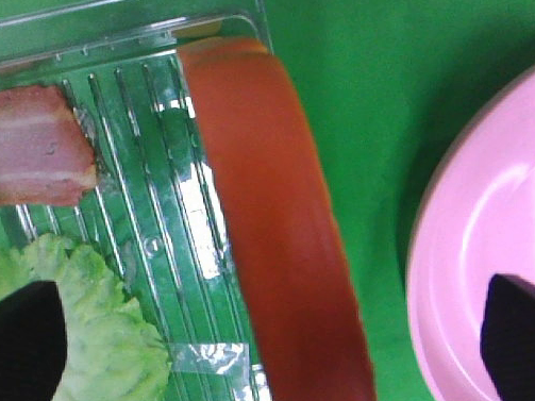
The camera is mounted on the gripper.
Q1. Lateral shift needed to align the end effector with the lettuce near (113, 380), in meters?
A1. 0.07 m left, roughly.

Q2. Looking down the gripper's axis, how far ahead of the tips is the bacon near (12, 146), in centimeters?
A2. 11 cm from the fingertips.

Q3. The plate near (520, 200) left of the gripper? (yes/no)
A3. no

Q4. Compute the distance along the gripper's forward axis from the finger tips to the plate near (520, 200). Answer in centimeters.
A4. Looks like 10 cm.

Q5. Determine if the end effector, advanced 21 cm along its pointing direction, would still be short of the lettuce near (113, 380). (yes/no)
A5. no

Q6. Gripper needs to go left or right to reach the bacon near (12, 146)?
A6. Pretty sure it's left.

